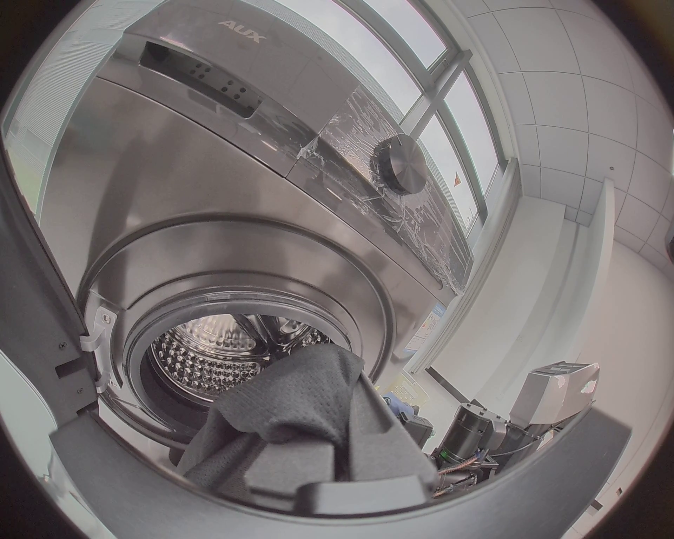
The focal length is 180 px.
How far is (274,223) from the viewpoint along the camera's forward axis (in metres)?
0.14

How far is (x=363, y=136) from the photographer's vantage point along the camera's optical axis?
13.4 cm

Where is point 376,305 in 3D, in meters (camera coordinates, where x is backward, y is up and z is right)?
(-0.233, -0.047, 0.052)

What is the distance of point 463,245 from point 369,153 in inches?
9.78

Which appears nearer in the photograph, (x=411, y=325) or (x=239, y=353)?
(x=411, y=325)

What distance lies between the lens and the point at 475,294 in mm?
1792

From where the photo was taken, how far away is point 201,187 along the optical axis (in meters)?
0.10

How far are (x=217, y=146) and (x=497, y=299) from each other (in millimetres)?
2570

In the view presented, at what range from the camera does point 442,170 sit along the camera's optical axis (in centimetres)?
123.9

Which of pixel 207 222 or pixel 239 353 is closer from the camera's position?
pixel 207 222

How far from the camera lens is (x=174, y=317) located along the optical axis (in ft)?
0.41

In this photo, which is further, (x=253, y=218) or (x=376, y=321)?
(x=376, y=321)

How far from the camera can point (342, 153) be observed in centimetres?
12.8

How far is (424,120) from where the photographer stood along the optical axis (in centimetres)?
86.9

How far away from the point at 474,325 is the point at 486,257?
81.4 centimetres

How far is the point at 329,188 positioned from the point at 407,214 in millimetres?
90

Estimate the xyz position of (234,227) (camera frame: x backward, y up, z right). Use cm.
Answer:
(-12.9, 3.2, -8.0)
